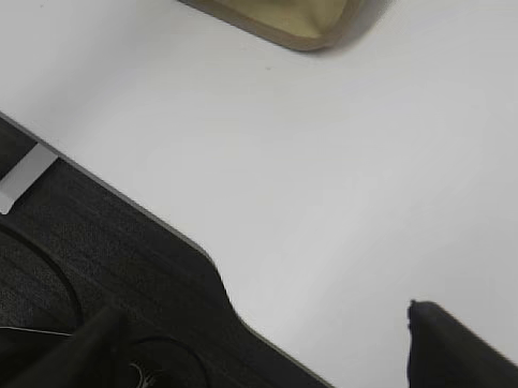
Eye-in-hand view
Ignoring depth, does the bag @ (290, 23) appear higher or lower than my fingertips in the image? Higher.
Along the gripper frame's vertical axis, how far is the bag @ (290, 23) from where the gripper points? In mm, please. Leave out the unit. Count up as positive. 57
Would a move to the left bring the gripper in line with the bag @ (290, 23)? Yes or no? No.
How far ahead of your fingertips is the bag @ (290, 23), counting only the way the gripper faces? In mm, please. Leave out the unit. 306
